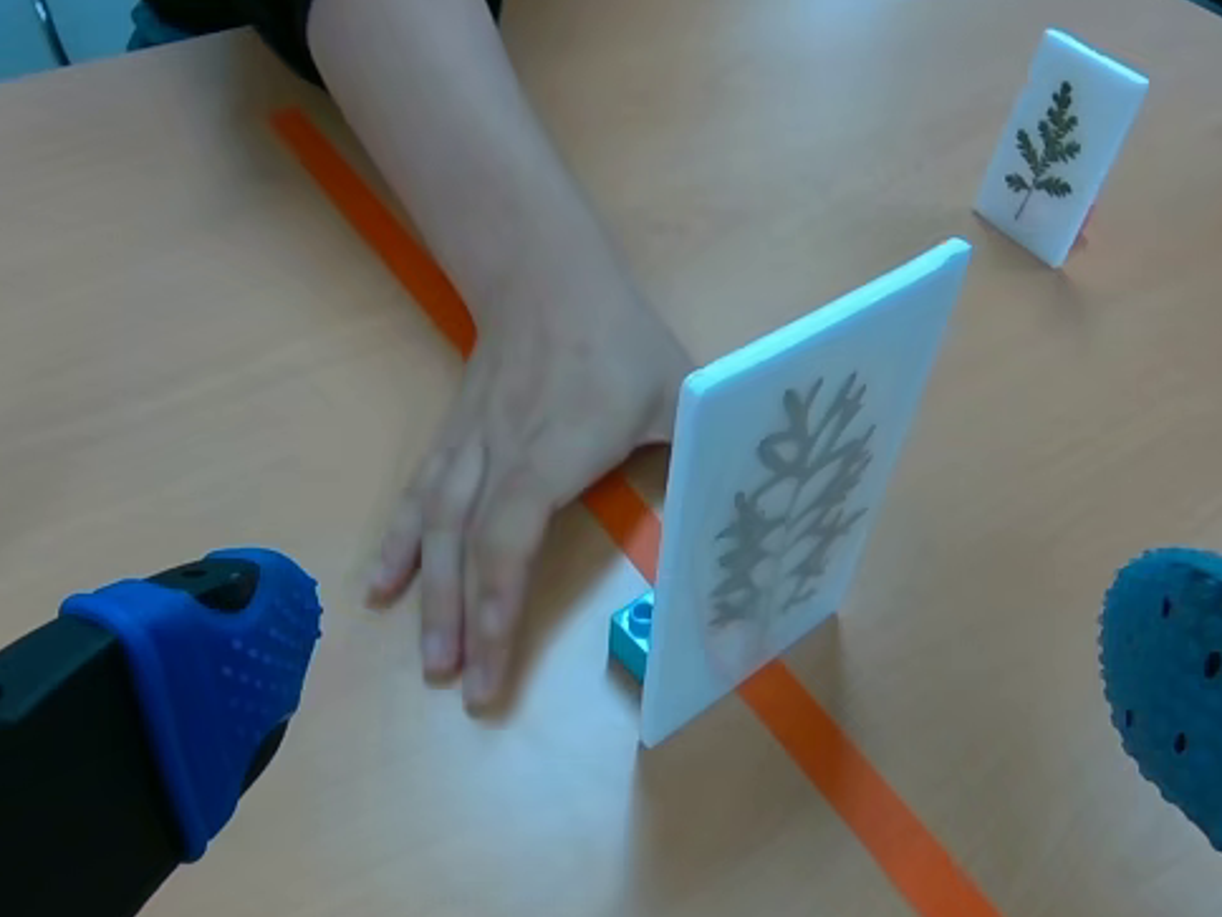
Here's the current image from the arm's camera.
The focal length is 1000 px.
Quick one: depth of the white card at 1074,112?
I'd estimate 43.9 cm.
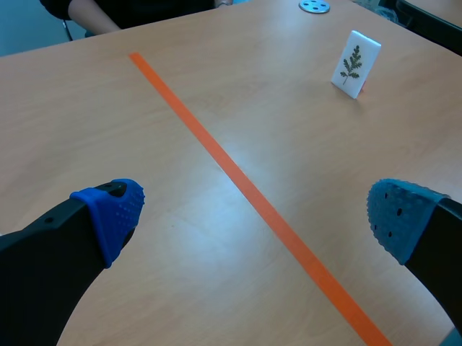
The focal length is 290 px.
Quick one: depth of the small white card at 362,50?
I'd estimate 43.4 cm.
